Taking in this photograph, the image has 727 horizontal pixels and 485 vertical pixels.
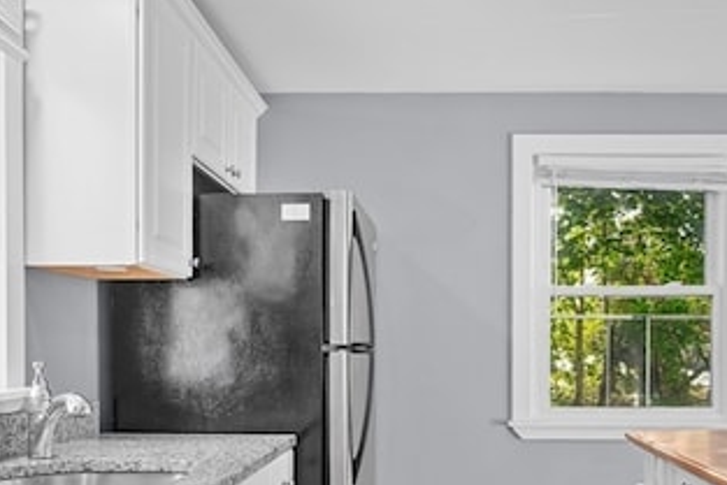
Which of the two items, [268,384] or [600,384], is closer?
[268,384]

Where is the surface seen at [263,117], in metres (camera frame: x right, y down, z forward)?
(-0.43, -0.54, 3.97)

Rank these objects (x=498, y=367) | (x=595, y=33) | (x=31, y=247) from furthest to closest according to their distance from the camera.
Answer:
(x=498, y=367) > (x=595, y=33) > (x=31, y=247)

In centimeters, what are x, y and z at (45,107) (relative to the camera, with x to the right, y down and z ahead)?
(-86, -36, 248)

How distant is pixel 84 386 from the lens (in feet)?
8.89

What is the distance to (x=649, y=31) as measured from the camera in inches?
125

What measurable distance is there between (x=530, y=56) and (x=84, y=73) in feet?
5.72

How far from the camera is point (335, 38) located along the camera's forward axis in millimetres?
3320

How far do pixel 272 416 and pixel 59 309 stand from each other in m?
0.72

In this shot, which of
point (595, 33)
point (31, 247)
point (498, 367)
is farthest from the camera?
point (498, 367)

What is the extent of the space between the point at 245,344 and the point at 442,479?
1386 mm

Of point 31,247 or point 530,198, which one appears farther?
point 530,198

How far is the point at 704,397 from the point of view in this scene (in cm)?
383

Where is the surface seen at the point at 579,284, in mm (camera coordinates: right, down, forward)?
(991, 193, 3938)

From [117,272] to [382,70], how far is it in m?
1.57

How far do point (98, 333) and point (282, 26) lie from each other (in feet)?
4.11

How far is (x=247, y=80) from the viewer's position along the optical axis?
3.64m

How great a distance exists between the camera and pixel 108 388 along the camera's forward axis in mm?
2826

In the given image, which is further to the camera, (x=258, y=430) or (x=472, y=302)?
(x=472, y=302)

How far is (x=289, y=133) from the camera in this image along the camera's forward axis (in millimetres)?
3971

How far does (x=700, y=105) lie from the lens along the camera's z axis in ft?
12.7

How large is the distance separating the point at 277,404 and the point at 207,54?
4.03 ft

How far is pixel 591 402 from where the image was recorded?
12.7 ft
